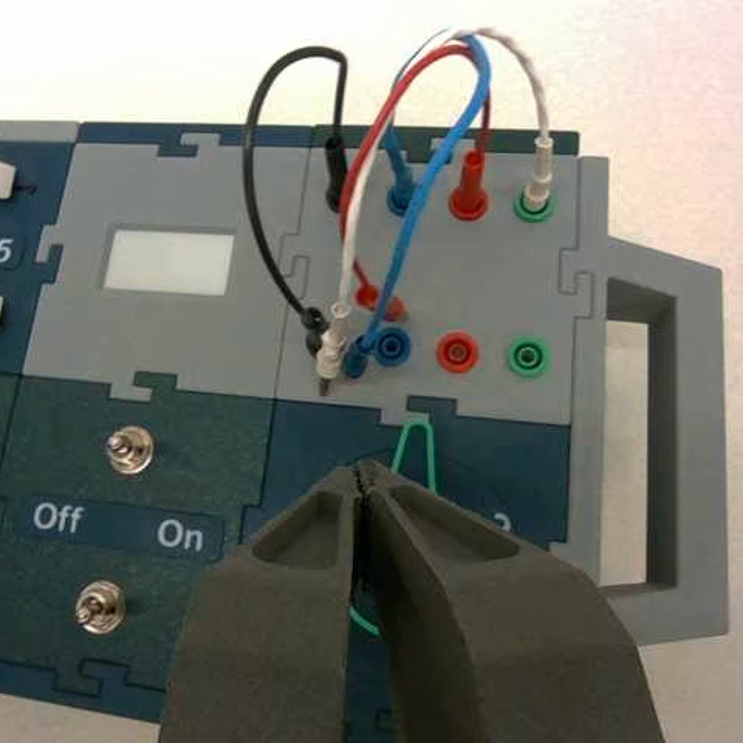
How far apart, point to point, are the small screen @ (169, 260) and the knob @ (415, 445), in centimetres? approx 11.7 cm
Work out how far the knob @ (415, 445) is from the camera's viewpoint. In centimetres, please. Around 22.0 cm.
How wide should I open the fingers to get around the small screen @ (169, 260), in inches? I'd put it at 1.0 in.
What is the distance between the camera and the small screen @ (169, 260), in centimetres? The small screen @ (169, 260) sits about 25.4 cm away.
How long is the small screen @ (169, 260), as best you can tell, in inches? I'd guess 1.9 in.
